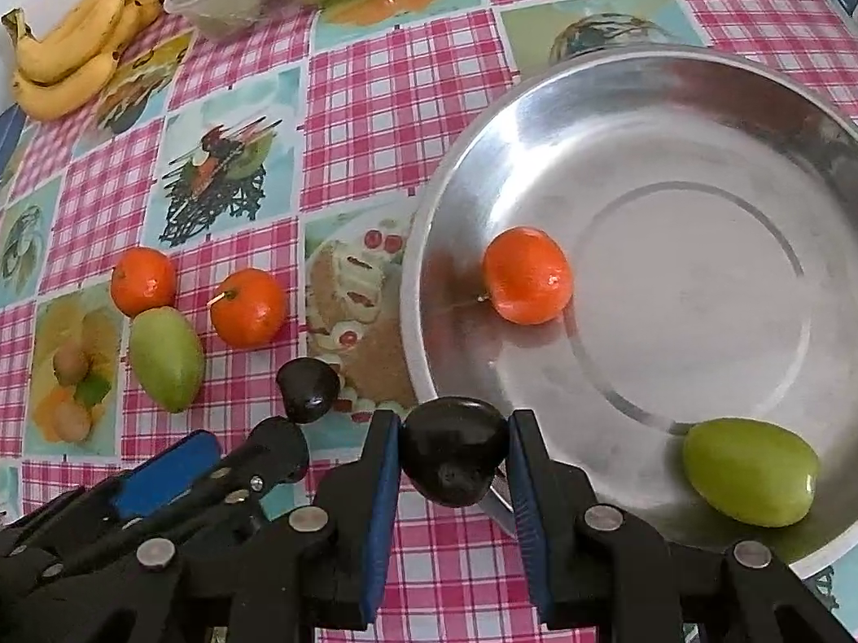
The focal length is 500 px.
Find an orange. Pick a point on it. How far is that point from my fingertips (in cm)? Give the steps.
Where the fingertips would meet: at (451, 434), depth ≈ 12.9 cm
Orange: at (524, 264), depth ≈ 17.7 cm
Ahead = object depth − fingertip depth = 17.7 − 12.9 = 4.8 cm
Right of the fingertips ≈ 2.6 cm
Down from the fingertips ≈ -4.8 cm
Straight-line distance = √(ahead² + right² + down²) = √(4.8² + 2.6² + (-4.8)²) = 7.3 cm
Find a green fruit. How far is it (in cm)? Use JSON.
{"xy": [750, 470], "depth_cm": 13.5}
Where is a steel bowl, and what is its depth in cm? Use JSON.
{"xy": [755, 269], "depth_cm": 18.6}
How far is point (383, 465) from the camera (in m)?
0.095
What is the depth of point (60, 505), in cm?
13.8
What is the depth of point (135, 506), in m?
0.147
